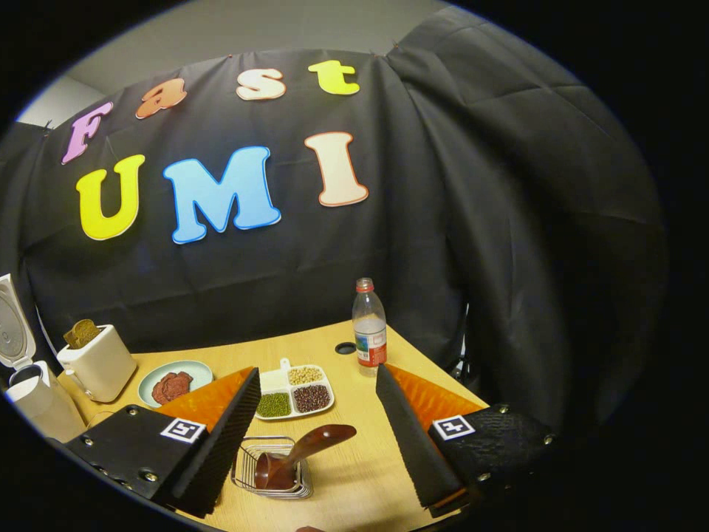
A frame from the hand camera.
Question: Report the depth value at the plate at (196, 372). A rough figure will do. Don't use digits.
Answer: forty-four centimetres

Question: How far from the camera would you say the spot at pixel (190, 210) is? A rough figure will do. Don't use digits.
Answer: fifty-nine centimetres

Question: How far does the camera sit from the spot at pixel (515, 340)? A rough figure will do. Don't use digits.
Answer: fifty-four centimetres

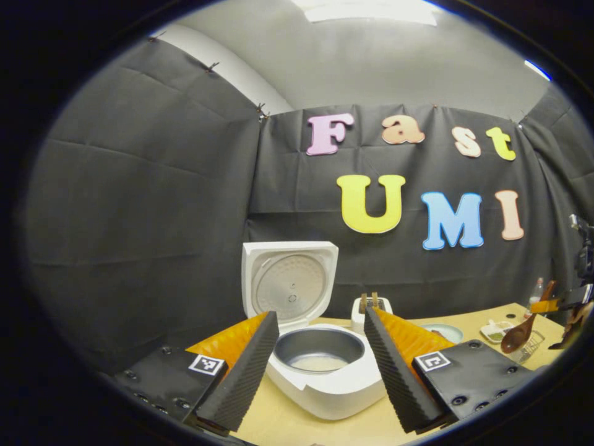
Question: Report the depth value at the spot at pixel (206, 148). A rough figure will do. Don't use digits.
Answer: eighty-eight centimetres

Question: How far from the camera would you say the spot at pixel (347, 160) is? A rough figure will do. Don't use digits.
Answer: one hundred two centimetres

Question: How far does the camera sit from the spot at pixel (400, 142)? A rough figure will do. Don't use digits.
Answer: ninety-one centimetres

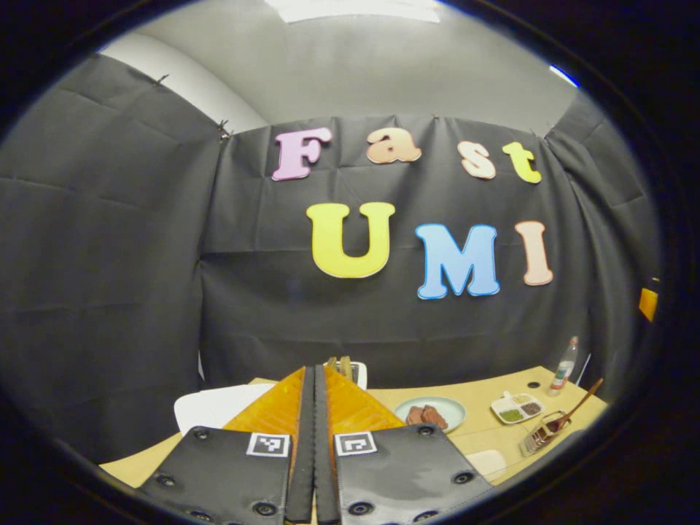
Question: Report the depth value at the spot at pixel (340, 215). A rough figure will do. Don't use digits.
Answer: ninety-two centimetres

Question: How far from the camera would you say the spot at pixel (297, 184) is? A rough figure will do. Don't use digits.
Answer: ninety-eight centimetres

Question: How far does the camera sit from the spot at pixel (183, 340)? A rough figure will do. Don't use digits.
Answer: seventy-seven centimetres

